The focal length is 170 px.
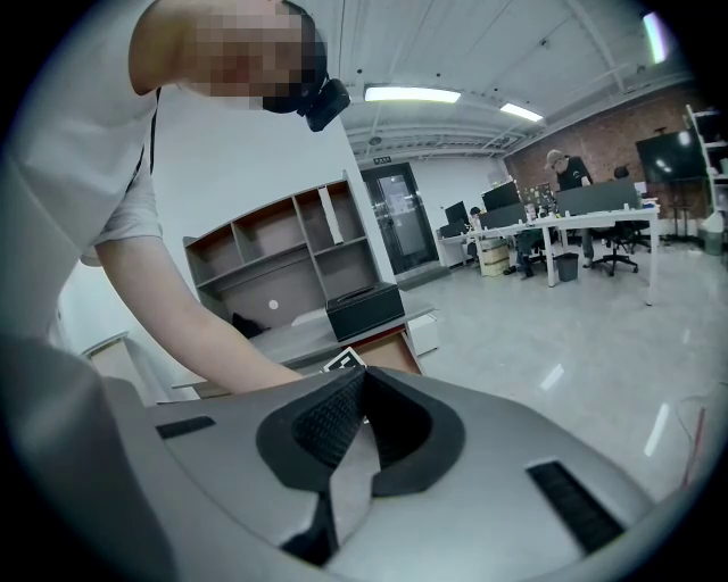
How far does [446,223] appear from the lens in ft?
12.352

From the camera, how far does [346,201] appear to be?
2.770ft

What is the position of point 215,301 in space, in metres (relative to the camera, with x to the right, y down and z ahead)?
(-0.852, 0.113, 0.778)

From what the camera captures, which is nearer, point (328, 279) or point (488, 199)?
point (328, 279)

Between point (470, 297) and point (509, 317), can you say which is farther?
point (470, 297)

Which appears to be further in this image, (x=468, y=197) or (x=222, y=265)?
(x=468, y=197)

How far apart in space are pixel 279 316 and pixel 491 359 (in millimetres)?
1462

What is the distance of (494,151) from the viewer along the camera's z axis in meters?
3.253

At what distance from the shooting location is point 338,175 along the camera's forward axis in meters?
0.816

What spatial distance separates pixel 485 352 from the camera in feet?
3.737

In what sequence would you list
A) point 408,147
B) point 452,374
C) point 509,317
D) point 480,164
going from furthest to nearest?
1. point 480,164
2. point 408,147
3. point 509,317
4. point 452,374

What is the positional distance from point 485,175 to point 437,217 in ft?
7.001

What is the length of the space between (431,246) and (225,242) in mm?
3913

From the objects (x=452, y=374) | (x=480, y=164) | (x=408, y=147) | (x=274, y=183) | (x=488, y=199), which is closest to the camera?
(x=274, y=183)

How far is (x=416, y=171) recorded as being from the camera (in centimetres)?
351.9

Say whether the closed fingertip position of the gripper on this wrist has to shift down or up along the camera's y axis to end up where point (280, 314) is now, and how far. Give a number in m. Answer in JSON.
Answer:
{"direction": "down", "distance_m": 0.125}

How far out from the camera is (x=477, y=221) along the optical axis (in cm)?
252.7

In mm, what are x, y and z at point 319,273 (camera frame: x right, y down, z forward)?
(-213, -38, 743)

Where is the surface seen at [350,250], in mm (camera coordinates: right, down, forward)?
(-84, -161, 874)

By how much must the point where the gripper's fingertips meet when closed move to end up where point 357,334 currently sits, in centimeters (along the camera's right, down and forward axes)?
(-1.9, 9.0, 34.6)

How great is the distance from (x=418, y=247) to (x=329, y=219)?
11.476 ft

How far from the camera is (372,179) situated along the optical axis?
3502mm

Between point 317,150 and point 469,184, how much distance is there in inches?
177.00

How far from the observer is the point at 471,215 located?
3.089 meters

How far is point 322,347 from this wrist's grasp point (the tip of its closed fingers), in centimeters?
39.9

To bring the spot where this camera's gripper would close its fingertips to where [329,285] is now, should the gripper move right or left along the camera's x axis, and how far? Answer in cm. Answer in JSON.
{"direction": "left", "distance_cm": 19.1}

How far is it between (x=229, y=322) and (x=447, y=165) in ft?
16.503
